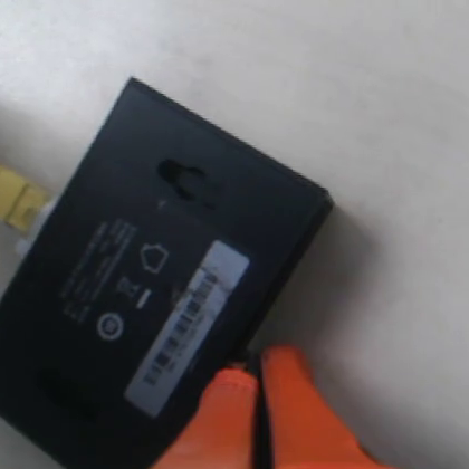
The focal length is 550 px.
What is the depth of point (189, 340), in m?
0.111
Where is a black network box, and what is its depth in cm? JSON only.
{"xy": [171, 242], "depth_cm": 11.2}
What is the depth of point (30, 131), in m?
0.150
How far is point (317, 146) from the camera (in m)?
0.134
